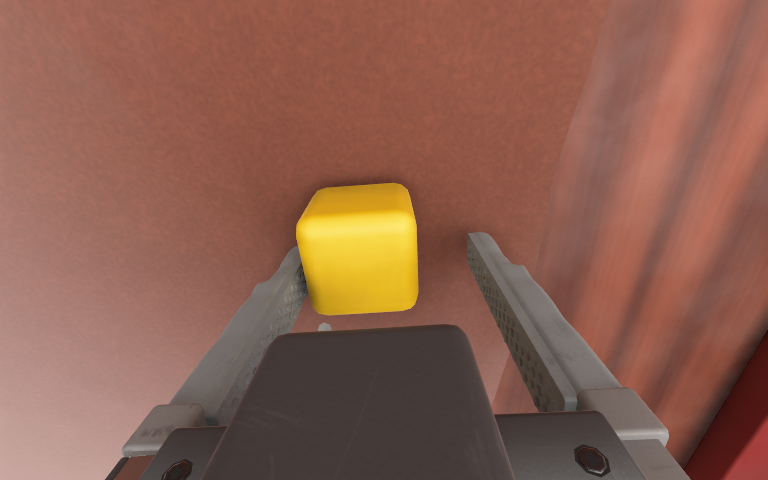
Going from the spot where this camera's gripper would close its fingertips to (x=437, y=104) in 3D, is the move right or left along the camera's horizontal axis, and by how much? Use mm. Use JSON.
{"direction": "right", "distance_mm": 22}

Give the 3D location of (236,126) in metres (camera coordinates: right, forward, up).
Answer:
(-0.071, 0.153, 0.055)

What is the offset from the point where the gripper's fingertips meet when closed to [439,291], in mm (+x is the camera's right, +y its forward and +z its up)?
(32, 30, -25)

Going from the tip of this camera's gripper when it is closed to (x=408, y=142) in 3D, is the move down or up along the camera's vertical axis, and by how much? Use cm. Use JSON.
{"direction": "up", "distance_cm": 5.5}

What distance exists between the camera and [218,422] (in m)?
0.077

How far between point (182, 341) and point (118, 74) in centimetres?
16.2

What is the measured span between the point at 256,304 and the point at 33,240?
0.167 metres

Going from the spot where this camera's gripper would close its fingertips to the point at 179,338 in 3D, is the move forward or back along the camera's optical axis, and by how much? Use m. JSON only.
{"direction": "forward", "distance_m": 0.047}

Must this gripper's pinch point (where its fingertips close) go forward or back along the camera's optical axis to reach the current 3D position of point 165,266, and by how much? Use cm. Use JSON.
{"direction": "forward", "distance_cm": 2.1}

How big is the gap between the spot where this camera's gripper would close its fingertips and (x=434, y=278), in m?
0.041

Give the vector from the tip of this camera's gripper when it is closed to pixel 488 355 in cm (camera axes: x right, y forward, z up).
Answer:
(7.0, 5.3, -7.4)

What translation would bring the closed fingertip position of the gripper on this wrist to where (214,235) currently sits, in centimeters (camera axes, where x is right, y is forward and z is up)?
(-9.9, 1.2, 1.0)

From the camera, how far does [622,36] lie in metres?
0.141

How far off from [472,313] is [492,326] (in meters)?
0.018

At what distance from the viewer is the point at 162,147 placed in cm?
15.8

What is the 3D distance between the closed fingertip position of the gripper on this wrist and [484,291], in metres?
0.054

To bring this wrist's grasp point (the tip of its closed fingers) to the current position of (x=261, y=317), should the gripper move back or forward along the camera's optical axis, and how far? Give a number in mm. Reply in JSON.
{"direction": "back", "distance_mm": 58}

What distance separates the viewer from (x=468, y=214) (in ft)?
0.574

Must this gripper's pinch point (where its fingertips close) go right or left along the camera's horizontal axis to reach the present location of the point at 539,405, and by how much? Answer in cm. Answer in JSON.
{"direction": "right", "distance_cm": 3.9}

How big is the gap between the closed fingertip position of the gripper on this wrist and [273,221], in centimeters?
6.7
